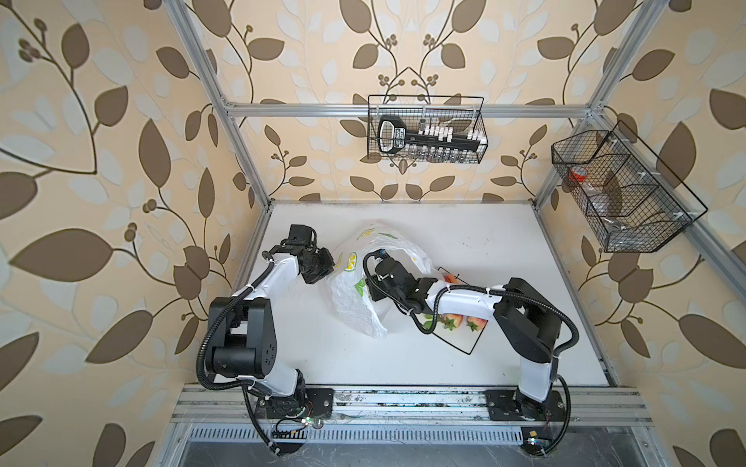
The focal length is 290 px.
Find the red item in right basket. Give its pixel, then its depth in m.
(578, 173), 0.895 m
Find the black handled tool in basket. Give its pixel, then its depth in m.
(393, 137), 0.862 m
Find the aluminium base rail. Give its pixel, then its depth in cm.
(360, 415), 73.8 cm
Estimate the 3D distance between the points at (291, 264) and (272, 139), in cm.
61.9
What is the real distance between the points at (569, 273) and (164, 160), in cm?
133.3
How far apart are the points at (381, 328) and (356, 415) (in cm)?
24.6
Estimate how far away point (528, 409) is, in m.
0.643
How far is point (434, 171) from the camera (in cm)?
114.5
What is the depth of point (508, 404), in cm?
74.7
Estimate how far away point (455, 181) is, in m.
1.193
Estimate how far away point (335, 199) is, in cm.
125.6
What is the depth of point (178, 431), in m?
0.719
